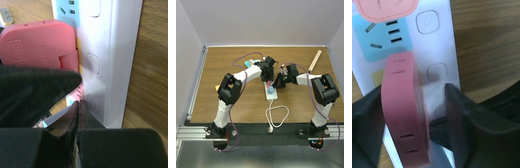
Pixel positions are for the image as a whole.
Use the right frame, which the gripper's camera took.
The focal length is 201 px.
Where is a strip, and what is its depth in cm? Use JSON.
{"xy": [436, 0], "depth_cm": 13.3}
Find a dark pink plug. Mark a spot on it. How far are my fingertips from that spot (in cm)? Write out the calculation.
Where the fingertips would meet: at (416, 86), depth ≈ 14.9 cm
Dark pink plug: at (405, 115), depth ≈ 9.6 cm
Forward = object depth - fingertip depth = 9.6 - 14.9 = -5.3 cm
Right of the fingertips ≈ -0.3 cm
Down from the fingertips ≈ 0.8 cm
Total distance = √(forward² + right² + down²) = √((-5.3)² + (-0.3)² + 0.8²) = 5.4 cm
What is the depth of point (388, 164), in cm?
23.3
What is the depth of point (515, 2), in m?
0.182
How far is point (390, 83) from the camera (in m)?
0.102
